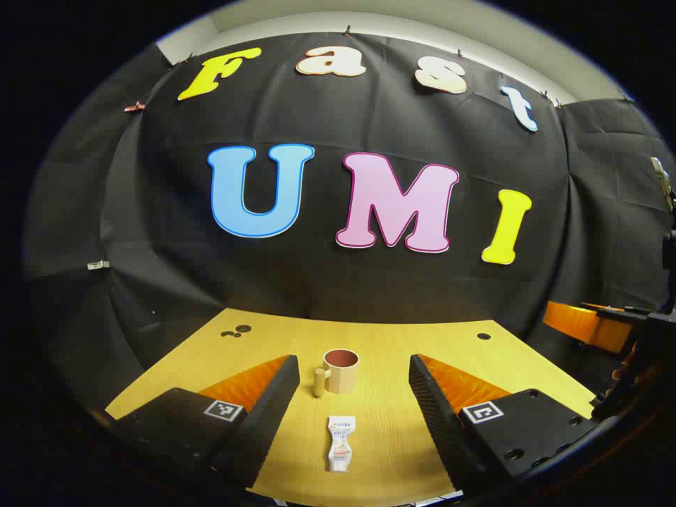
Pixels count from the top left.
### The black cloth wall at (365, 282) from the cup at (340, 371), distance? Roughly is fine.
412 millimetres

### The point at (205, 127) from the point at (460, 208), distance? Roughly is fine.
953 millimetres

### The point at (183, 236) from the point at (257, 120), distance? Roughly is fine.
522 millimetres

